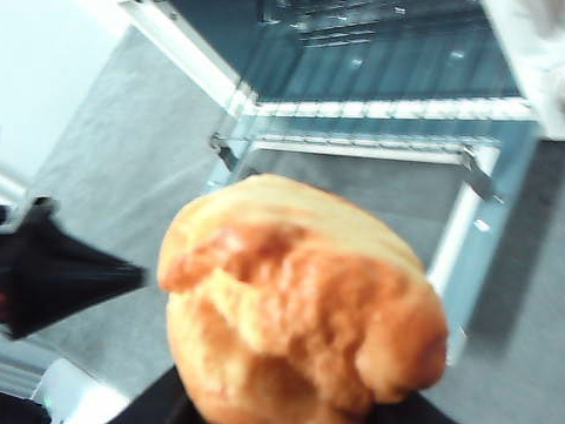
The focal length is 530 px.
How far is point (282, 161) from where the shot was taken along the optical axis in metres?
0.533

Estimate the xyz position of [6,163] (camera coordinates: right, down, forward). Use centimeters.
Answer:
(-77.6, -13.5, 149.2)

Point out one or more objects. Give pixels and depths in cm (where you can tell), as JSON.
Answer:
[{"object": "oven", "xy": [502, 52]}, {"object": "door", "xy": [472, 251], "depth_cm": 32.2}, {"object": "golden braided bread", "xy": [295, 321], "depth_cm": 7.8}]

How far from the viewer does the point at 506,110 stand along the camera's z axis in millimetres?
347

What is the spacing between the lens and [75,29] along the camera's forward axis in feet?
5.029

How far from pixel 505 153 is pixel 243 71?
10.27 inches

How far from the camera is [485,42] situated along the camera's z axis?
42.5 centimetres

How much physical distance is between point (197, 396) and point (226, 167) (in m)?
0.437

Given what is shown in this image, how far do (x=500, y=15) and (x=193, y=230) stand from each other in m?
0.244

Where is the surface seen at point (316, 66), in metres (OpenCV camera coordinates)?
(0.034, -0.144, 0.529)

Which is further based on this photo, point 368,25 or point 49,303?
point 368,25

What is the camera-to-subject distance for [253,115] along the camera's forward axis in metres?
0.522

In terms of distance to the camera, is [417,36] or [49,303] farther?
[417,36]

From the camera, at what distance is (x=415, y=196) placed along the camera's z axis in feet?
1.380

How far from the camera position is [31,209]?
0.355m

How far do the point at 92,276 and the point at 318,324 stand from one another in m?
0.296

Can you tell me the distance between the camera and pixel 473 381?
32.6cm

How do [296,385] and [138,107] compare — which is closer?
[296,385]
